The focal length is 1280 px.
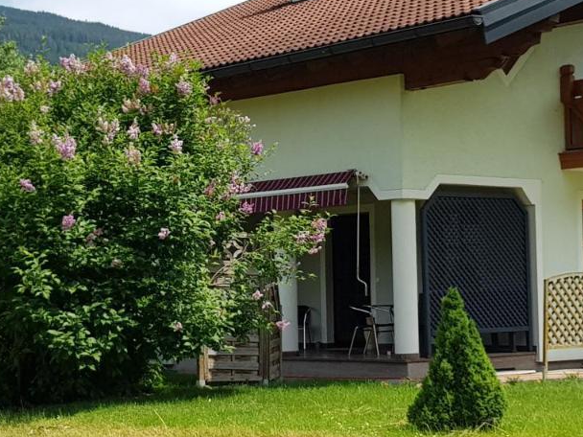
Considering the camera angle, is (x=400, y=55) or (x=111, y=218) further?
(x=400, y=55)

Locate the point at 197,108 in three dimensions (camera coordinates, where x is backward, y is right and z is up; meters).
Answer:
(-13.49, -0.98, 1.14)

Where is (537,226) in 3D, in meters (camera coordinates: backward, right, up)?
(-16.69, 3.23, -0.10)

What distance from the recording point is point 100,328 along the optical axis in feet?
40.6

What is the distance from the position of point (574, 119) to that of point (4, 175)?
804 centimetres

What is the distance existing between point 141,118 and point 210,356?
3357 mm

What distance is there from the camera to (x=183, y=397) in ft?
45.2

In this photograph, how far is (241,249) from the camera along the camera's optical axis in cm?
1390

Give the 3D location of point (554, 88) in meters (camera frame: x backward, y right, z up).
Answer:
(-16.94, 3.50, 1.73)

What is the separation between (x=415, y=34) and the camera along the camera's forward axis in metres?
14.5

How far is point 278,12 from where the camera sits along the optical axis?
20595 mm

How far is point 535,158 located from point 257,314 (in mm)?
5036

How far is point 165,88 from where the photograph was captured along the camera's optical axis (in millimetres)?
13434

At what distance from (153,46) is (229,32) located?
7.09 ft

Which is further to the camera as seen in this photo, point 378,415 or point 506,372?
point 506,372

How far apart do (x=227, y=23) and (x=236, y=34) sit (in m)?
2.25

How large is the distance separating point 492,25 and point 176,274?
4.54 meters

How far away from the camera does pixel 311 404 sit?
41.5 feet

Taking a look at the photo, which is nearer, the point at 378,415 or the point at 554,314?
the point at 378,415

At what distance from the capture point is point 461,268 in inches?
626

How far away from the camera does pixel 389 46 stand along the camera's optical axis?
15.3 metres
